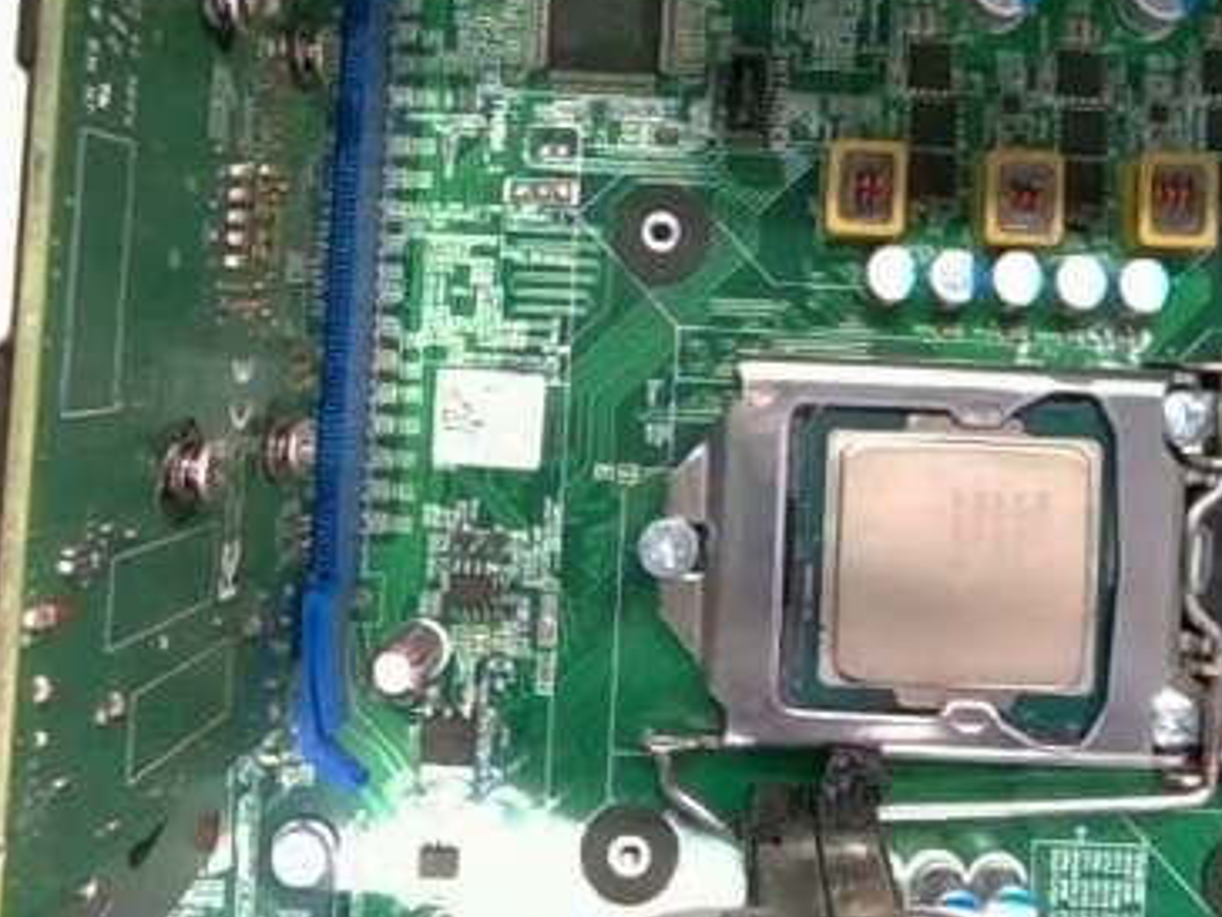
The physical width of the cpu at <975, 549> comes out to 3.1 centimeters.
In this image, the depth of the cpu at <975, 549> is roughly 15.6 centimeters.
